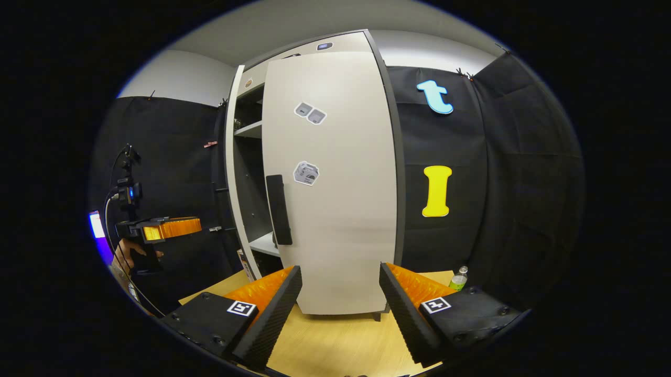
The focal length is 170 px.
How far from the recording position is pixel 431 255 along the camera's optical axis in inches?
33.73

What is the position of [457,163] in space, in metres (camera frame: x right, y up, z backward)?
(0.667, 0.182, -0.734)

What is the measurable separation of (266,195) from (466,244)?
1165 millimetres

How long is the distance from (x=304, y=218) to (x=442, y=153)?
82.7 cm

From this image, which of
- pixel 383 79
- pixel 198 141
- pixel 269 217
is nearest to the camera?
pixel 383 79

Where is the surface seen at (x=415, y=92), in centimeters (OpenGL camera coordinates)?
(46.0, 66.8, -73.1)

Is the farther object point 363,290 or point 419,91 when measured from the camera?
point 419,91

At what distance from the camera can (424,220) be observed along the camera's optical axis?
85.1 cm

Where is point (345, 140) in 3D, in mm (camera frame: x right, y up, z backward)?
(16, 112, -298)

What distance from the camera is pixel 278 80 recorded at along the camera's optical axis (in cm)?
27.4

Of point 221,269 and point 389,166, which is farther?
point 221,269

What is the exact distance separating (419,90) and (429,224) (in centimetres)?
90.3

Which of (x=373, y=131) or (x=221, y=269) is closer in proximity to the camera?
(x=373, y=131)

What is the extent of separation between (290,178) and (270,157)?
2.52 inches

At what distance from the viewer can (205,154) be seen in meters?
1.036

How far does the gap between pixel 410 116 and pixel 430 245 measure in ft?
2.824

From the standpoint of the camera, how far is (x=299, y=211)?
0.330 metres

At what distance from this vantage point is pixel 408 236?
894 millimetres

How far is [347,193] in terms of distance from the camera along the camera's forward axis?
31.6cm

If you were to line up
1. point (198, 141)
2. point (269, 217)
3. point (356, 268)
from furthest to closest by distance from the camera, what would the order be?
point (198, 141) → point (269, 217) → point (356, 268)

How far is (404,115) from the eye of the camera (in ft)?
2.576

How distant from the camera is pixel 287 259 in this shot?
35.0cm

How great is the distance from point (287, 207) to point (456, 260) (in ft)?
3.623
